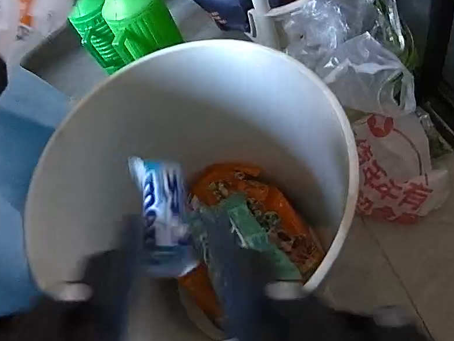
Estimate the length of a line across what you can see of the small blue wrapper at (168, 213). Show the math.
Real size ≈ 1.6 cm
Edge pixels: (143, 218), (187, 211)
Size in the image = sqrt((187 - 143)^2 + (218 - 211)^2) = 45 px
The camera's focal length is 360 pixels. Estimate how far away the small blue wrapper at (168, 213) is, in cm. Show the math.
Distance = focal length * real size / size in the image = 360 * 1.6 / 45 = 12.8 cm
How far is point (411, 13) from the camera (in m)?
0.53
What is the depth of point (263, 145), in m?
0.29
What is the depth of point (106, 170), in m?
0.28
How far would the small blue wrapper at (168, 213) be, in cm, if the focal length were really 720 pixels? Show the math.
Distance = focal length * real size / size in the image = 720 * 1.6 / 45 = 25.6 cm
